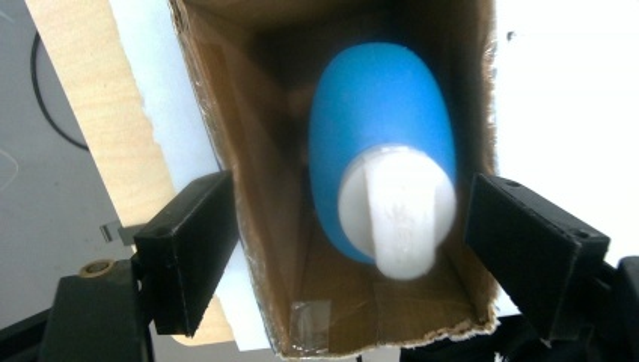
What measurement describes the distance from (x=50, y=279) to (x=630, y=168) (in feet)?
5.25

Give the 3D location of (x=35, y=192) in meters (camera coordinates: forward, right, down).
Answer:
(1.087, -0.953, 0.037)

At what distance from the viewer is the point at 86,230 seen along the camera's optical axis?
1.12 metres

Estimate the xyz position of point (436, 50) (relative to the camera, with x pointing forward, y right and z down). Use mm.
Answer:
(147, 53, -59)

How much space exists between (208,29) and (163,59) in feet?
0.60

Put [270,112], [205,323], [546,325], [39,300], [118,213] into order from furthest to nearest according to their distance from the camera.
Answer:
[39,300] > [205,323] > [118,213] > [270,112] > [546,325]

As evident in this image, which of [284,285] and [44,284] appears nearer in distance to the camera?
[284,285]

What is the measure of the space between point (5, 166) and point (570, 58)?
147.3 cm

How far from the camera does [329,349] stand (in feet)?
0.49

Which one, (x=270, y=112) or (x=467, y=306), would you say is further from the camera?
(x=270, y=112)

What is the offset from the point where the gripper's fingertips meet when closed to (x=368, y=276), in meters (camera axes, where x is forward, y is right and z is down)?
(0.074, 0.018, 0.052)

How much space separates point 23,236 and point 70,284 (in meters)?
1.48

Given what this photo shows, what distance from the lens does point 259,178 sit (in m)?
0.15

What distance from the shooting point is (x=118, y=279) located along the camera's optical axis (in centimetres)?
6.2

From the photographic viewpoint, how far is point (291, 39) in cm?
25.4

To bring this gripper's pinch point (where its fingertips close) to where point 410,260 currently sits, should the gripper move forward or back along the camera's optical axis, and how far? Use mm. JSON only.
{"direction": "back", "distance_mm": 19}

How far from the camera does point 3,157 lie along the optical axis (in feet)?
3.47

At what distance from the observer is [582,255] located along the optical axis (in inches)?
2.50

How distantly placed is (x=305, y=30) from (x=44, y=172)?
1213 millimetres

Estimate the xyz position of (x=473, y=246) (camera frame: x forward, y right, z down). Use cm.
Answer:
(9.7, 4.6, 1.9)

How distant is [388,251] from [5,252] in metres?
1.59

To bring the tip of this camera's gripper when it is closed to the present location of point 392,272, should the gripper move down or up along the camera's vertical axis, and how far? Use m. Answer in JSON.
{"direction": "down", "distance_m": 0.024}

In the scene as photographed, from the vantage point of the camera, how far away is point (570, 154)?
271 millimetres

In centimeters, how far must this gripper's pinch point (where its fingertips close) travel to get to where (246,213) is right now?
4.4

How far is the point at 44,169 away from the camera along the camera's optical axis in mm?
1059

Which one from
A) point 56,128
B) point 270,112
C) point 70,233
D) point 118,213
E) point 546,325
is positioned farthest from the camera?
point 70,233

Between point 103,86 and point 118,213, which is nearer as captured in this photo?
point 103,86
